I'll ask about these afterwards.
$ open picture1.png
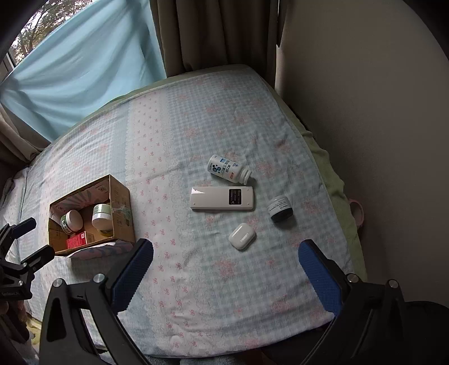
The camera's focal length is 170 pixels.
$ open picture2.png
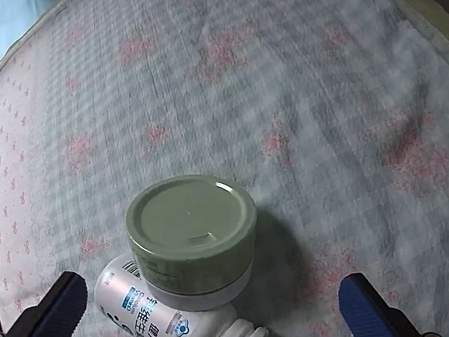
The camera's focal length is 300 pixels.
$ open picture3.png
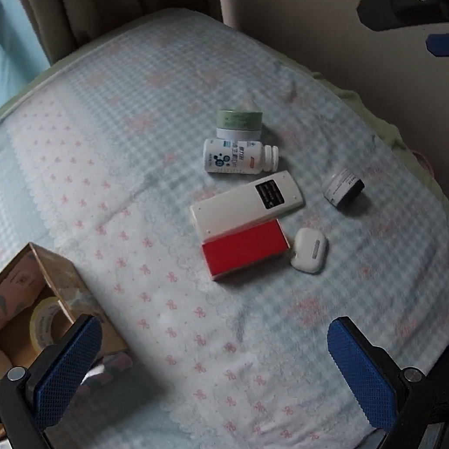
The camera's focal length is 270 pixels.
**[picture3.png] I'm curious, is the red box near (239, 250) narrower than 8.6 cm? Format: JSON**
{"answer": true}

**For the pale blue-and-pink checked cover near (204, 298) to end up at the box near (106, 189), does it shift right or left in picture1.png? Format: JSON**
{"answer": "left"}

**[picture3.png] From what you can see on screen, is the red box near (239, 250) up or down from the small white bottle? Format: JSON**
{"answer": "down"}

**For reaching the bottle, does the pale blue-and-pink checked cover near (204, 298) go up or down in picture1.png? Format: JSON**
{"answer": "up"}

